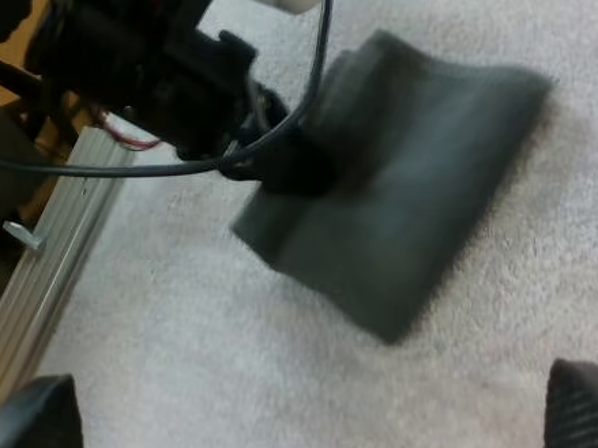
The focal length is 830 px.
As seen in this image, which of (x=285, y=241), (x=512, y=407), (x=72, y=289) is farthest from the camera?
(x=72, y=289)

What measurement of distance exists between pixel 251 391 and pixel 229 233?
0.407 feet

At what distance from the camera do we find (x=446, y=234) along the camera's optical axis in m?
0.44

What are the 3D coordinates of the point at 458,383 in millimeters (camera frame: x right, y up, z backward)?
(77, -77, -403)

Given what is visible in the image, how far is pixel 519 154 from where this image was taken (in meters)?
0.43

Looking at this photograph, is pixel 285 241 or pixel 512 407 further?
pixel 285 241

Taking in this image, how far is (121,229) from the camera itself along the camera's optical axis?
672 millimetres

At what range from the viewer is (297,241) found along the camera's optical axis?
0.50m

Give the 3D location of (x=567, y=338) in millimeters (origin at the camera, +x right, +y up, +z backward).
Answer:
(119, -51, -376)

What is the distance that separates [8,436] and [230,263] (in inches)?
18.45

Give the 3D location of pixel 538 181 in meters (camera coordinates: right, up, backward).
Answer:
(0.119, 0.021, -0.420)

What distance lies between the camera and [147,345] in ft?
1.92

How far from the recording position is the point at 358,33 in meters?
0.57

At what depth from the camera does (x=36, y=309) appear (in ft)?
2.30

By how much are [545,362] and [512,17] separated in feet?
0.67

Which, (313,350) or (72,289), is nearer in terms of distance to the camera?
(313,350)

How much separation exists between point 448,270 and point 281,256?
0.389ft

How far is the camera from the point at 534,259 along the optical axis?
40.3 centimetres

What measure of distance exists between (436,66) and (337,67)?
78mm

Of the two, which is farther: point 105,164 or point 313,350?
point 105,164

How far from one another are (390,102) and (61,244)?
351 mm

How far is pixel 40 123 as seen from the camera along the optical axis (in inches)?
102.82

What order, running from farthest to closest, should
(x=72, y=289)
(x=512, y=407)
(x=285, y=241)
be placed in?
(x=72, y=289) → (x=285, y=241) → (x=512, y=407)
